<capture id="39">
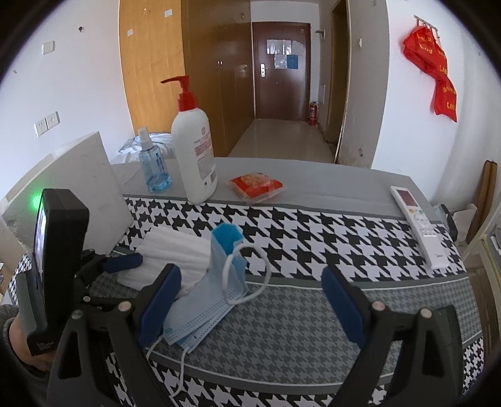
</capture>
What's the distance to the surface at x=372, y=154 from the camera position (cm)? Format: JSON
{"estimate_cm": 106.1}

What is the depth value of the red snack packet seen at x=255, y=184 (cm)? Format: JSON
{"estimate_cm": 29.6}

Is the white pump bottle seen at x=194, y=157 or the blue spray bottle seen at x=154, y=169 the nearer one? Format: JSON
{"estimate": "white pump bottle"}

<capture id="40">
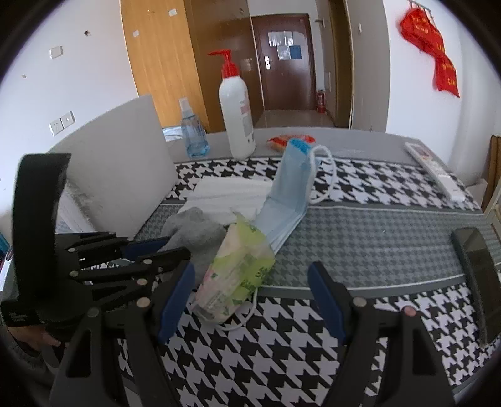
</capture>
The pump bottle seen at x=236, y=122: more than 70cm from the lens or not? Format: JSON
{"estimate": false}

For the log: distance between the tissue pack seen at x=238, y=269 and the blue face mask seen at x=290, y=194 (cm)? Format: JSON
{"estimate_cm": 10.0}

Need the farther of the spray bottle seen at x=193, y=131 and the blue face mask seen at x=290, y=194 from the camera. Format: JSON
{"estimate": "spray bottle"}

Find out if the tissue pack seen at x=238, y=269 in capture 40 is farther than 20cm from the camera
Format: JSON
{"estimate": false}

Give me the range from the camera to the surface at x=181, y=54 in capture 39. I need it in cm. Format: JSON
{"estimate_cm": 88.1}

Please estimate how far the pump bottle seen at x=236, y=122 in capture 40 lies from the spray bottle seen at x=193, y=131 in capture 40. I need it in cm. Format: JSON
{"estimate_cm": 10.8}

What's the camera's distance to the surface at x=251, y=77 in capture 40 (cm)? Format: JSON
{"estimate_cm": 244.9}

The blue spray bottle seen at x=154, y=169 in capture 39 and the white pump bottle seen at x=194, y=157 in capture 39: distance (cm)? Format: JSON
{"estimate_cm": 11.8}

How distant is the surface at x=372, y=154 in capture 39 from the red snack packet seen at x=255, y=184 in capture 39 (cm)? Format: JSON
{"estimate_cm": 116.3}

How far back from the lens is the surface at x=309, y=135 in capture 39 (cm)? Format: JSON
{"estimate_cm": 269.0}

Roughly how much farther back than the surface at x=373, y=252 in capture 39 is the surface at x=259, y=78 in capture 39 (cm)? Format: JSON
{"estimate_cm": 267.9}

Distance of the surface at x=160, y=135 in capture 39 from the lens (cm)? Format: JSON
{"estimate_cm": 127.1}

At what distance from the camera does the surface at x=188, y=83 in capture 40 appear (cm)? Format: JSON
{"estimate_cm": 110.5}

